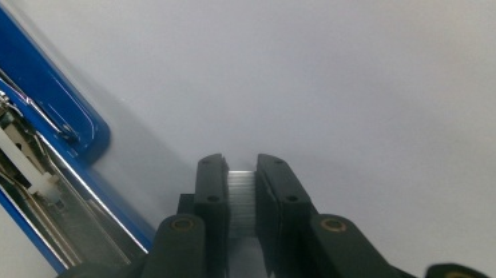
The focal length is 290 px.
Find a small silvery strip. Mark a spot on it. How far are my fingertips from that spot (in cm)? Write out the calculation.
Where the fingertips would meet: pixel (236, 177), depth ~ 11.2 cm
Small silvery strip: pixel (241, 201), depth ~ 9.0 cm
Forward = object depth - fingertip depth = 9.0 - 11.2 = -2.2 cm
Right of the fingertips ~ 0.0 cm
Down from the fingertips ~ 0.6 cm
Distance = sqrt(forward**2 + right**2 + down**2) = sqrt((-2.2)**2 + 0.0**2 + 0.6**2) = 2.3 cm
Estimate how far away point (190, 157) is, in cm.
12.1
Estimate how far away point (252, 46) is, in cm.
12.8
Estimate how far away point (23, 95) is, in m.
0.098
